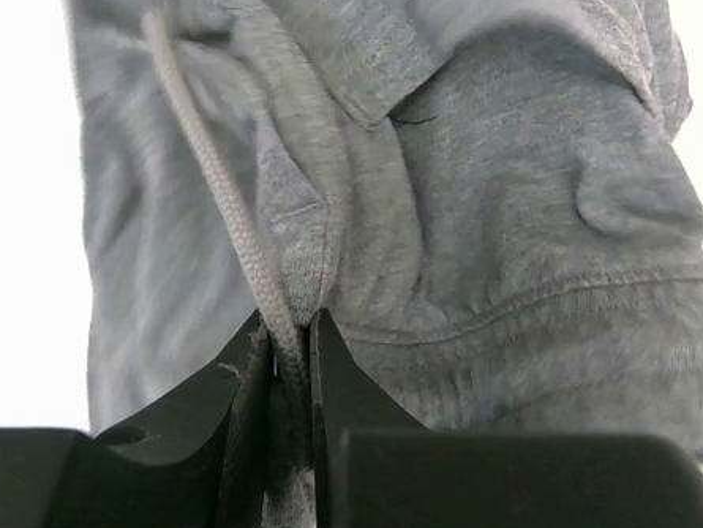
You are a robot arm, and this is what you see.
Input: Point to the grey drawstring.
Output: x=212, y=166
Input: Estimate the distance from the camera to the surface at x=432, y=127. Give it in centimeters. Digits only.
Output: 17.1
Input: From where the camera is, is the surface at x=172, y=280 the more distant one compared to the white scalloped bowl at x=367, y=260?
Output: Not in this picture
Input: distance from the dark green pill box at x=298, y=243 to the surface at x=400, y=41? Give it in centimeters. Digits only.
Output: Not in frame
Input: Work out how far the surface at x=108, y=233 is from the camera's viewpoint. Give it in centimeters. Digits only.
Output: 22.7
